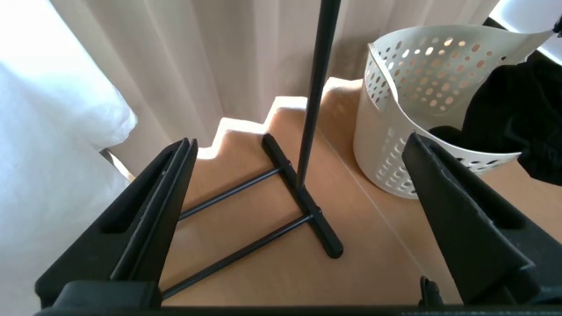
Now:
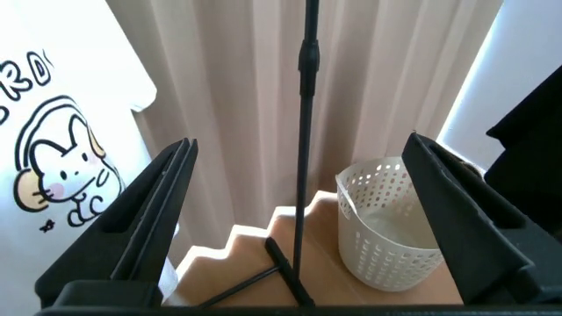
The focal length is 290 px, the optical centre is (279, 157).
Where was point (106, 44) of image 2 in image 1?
out of view
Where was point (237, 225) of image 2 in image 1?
[226, 118]
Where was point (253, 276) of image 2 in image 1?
[247, 180]
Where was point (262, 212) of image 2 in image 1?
[257, 103]
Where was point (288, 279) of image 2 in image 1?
[290, 183]
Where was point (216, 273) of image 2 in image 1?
[201, 175]
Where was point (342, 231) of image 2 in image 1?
[366, 126]
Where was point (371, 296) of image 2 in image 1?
[390, 205]
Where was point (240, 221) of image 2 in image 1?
[229, 113]
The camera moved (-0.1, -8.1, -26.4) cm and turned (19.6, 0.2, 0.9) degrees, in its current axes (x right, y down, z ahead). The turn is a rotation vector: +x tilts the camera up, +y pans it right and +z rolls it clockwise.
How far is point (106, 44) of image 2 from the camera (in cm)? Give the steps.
Same point in image 1: out of view, so can't triangulate
Depth ≈ 46.5 cm
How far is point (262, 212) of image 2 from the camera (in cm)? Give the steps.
Same point in image 1: (257, 103)
Lens distortion: small
Without the rotation = (257, 103) rotated by (-19.6, -0.2, -0.9) degrees = (256, 204)
Parallax in y = 204 - 212 = -8 px, too small to triangulate
Depth ≈ 109.2 cm
